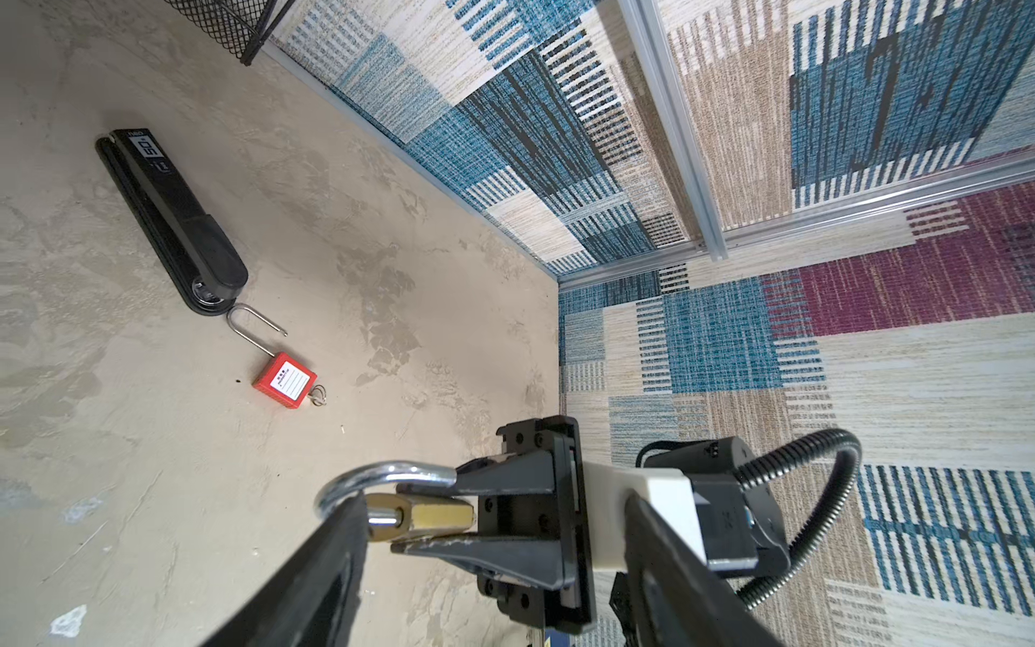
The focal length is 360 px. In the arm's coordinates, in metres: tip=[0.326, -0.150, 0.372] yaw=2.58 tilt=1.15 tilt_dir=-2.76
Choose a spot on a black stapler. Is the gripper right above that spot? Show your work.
Black stapler: at (174, 224)
Spot straight below the gripper: (142, 482)
Error right in the image ≈ -0.038 m (measured in the arm's xy plane; from this camera angle, the point appears right of the landing spot)
Error up in the image ≈ 0.186 m
Image right, in the arm's axes = (cos(yaw), sin(yaw)) = (cos(2.58), sin(2.58)) = (-0.846, 0.533)
Image up, in the arm's axes = (-sin(yaw), cos(yaw)) = (-0.533, -0.846)
Move = error right × image right + error up × image up = -0.038 × (-0.846, 0.533) + 0.186 × (-0.533, -0.846) = (-0.067, -0.178) m
Target = tip + move = (0.326, -0.150) + (-0.067, -0.178) = (0.259, -0.328) m
Distance to move = √((-0.067)² + (-0.178)²) = 0.190 m
Lined up (within 0.02 m)? 0.190 ≥ 0.02, so no
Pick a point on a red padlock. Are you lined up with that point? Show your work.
Red padlock: at (284, 383)
Spot straight below the gripper: (142, 482)
Error right in the image ≈ 0.084 m
Error up in the image ≈ 0.085 m
Image right, in the arm's axes = (cos(yaw), sin(yaw)) = (cos(2.58), sin(2.58)) = (-0.846, 0.533)
Image up, in the arm's axes = (-sin(yaw), cos(yaw)) = (-0.533, -0.846)
Move = error right × image right + error up × image up = 0.084 × (-0.846, 0.533) + 0.085 × (-0.533, -0.846) = (-0.116, -0.027) m
Target = tip + move = (0.326, -0.150) + (-0.116, -0.027) = (0.210, -0.177) m
Distance to move = √((-0.116)² + (-0.027)²) = 0.119 m
Lined up (within 0.02 m)? 0.119 ≥ 0.02, so no
